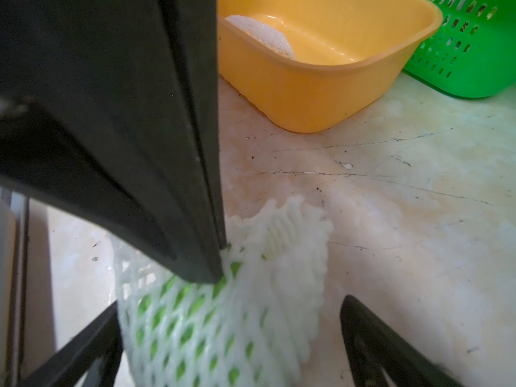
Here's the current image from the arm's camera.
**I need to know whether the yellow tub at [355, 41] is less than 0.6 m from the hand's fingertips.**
Yes.

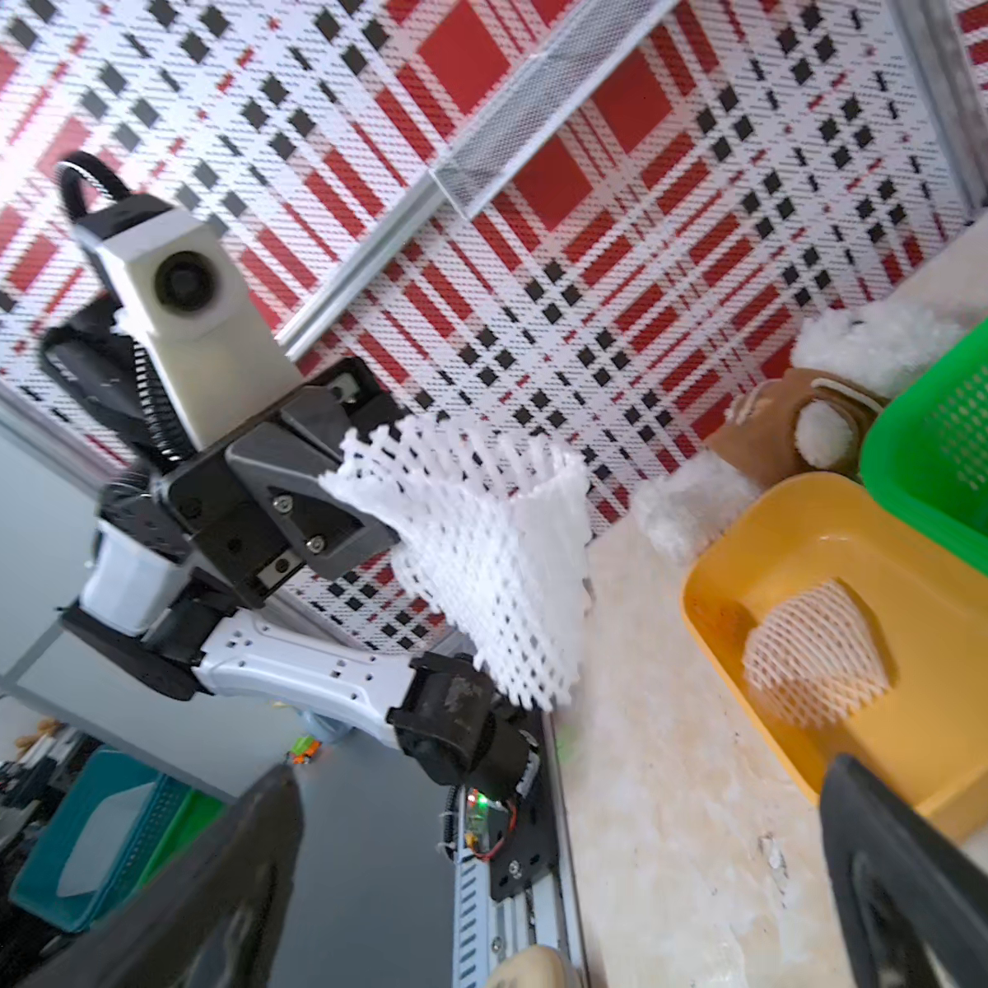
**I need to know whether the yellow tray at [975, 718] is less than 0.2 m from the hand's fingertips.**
No.

